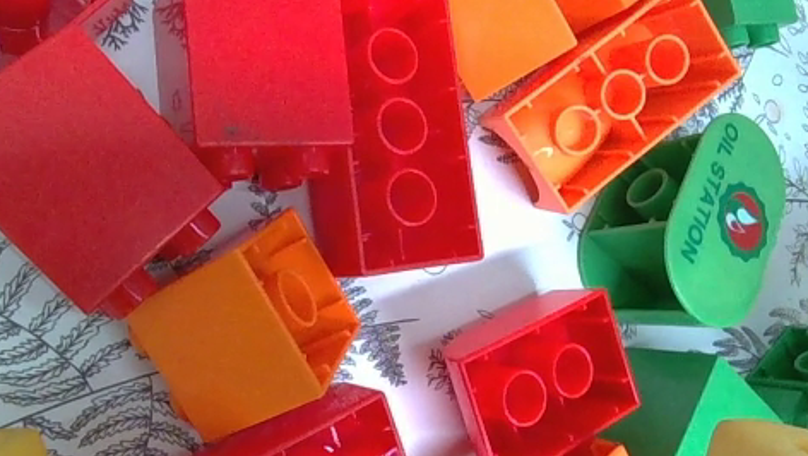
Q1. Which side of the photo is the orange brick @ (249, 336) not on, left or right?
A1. right

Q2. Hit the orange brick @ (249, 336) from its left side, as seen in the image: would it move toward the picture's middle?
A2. yes

